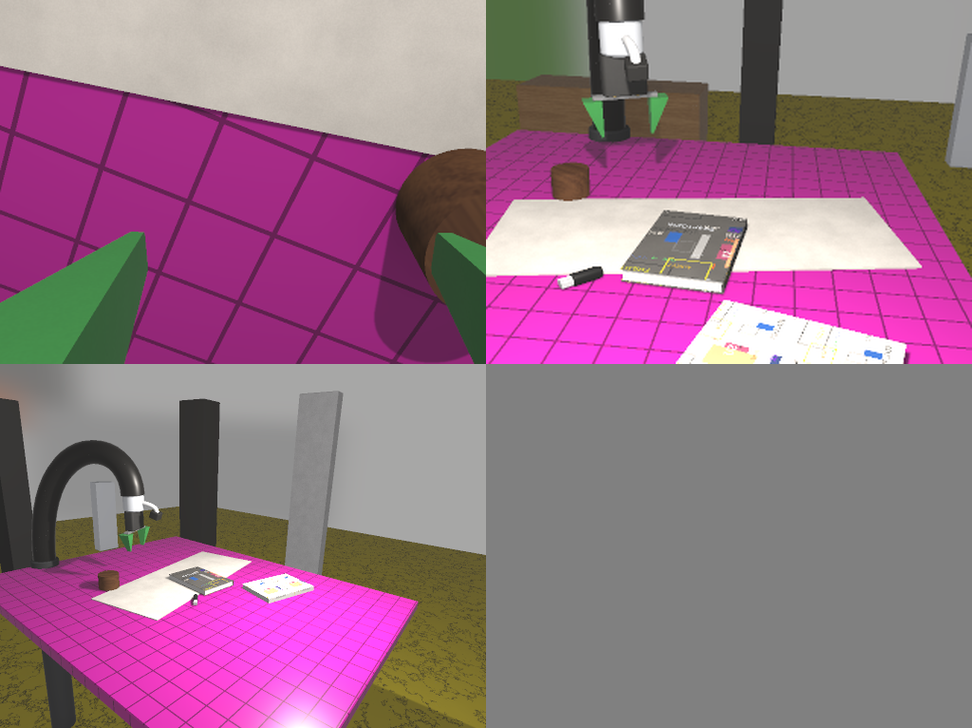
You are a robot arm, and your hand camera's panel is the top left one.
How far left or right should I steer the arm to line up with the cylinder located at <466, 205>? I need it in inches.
2.9 inches right.

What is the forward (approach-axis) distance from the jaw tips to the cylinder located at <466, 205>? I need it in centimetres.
~6.0 centimetres.

